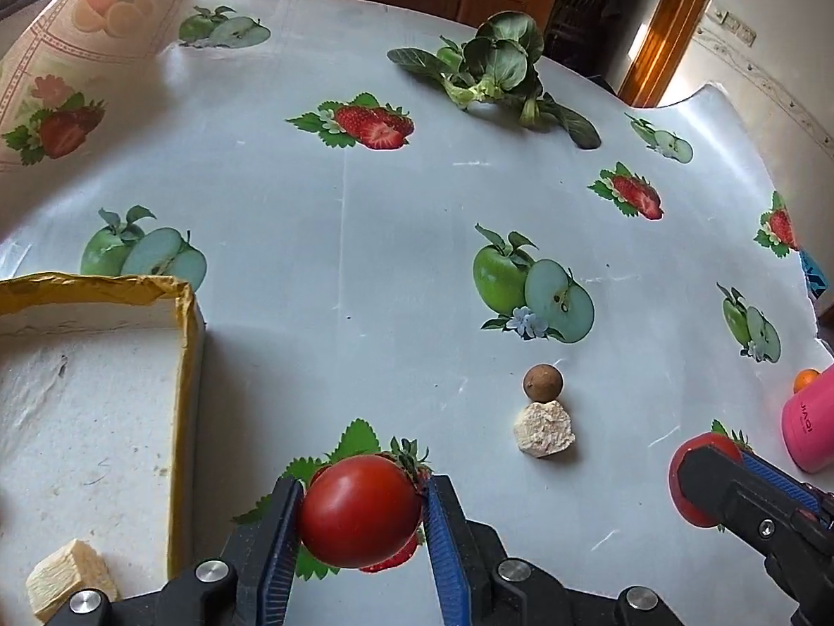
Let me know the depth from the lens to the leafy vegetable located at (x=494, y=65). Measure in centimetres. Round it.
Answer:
32cm
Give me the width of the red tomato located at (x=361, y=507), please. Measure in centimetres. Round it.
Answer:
3cm
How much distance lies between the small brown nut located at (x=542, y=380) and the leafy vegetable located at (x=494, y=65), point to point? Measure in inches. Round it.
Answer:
12in
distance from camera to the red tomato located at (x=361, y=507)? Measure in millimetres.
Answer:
105mm
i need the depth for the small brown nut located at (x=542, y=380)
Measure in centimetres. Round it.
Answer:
22cm
